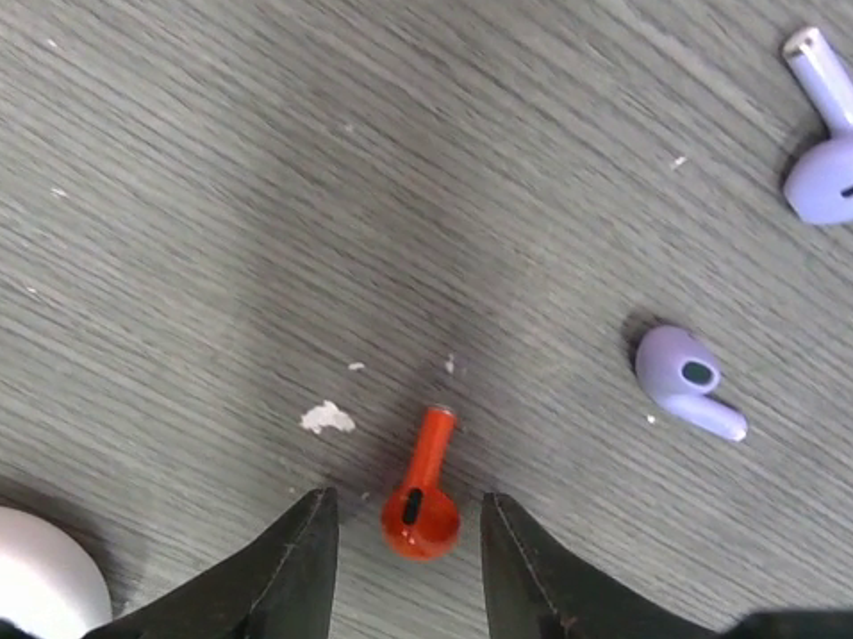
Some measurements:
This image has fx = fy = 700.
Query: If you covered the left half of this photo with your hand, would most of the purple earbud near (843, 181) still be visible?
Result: Yes
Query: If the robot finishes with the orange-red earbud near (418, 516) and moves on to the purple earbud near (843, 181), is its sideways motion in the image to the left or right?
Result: Right
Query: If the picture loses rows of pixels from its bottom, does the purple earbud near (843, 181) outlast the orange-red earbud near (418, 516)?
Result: Yes
